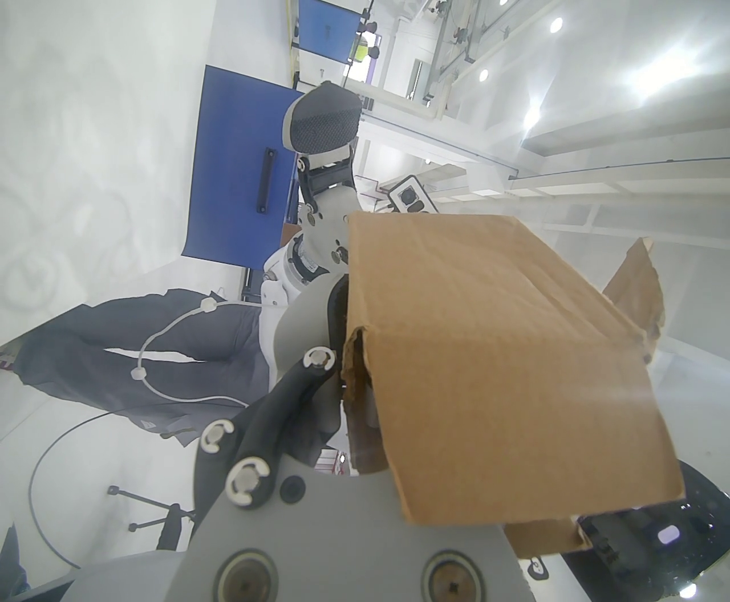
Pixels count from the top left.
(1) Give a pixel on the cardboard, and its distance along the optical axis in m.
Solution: column 502, row 365, 0.07 m
